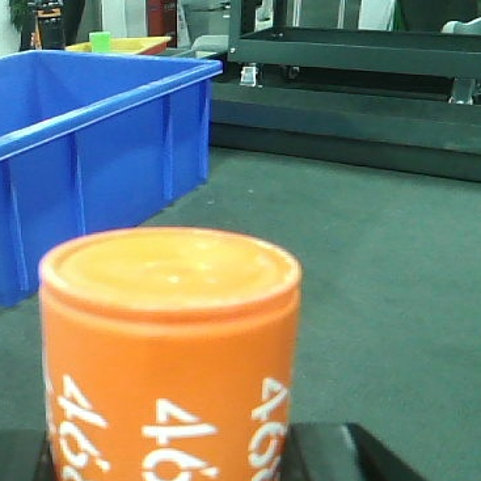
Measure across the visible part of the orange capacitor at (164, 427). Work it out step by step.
Actual span ≈ 3.8 cm
Opposite edges: (47, 427), (286, 427)
Apparent span = 286 − 47 = 239 px
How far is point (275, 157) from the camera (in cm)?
103.8
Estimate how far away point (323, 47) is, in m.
1.553
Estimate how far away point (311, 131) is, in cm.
100.2
